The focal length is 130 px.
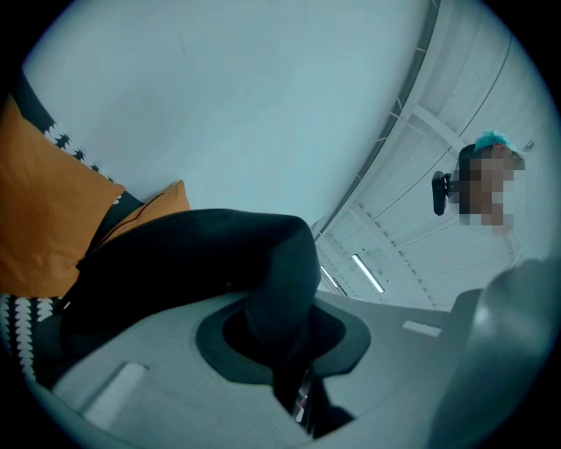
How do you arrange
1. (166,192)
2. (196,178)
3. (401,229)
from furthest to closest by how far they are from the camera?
(401,229), (196,178), (166,192)

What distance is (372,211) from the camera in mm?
2253

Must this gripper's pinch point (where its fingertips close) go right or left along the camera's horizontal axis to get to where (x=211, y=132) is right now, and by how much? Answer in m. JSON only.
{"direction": "left", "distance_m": 0.250}

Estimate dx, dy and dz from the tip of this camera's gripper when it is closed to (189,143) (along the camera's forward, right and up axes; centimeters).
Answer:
(25.6, -31.8, 32.8)

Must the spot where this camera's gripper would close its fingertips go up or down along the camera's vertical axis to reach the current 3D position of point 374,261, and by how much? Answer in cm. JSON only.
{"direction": "down", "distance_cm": 93.6}

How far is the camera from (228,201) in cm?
72.5

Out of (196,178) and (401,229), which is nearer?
(196,178)

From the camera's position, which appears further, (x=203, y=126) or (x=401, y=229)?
(x=401, y=229)

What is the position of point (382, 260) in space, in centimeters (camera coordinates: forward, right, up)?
(260.0, 241.5, -89.6)

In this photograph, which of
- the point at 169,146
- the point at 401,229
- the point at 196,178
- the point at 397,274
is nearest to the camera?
the point at 169,146

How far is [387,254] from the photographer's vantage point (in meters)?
2.170

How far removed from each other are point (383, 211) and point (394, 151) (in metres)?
1.099

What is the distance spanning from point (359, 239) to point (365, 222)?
2.677 feet

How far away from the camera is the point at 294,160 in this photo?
0.802 m

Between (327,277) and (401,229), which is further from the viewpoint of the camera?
(327,277)

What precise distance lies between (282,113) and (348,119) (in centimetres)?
61.2

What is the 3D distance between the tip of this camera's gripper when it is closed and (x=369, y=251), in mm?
3613

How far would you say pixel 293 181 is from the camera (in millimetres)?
985

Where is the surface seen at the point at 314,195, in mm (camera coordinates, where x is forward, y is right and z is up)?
(1493, 400, 312)

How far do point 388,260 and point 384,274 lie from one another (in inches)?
26.03

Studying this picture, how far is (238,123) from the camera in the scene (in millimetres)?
420

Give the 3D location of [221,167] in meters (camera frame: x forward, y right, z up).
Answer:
(0.529, -0.255, 0.244)

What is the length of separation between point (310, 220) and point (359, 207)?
1.156 meters

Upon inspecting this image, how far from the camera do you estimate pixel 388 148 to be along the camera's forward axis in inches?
48.60

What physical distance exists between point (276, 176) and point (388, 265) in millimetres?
3254

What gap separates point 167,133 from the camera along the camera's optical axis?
29.2 centimetres

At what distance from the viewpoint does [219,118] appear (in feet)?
1.199
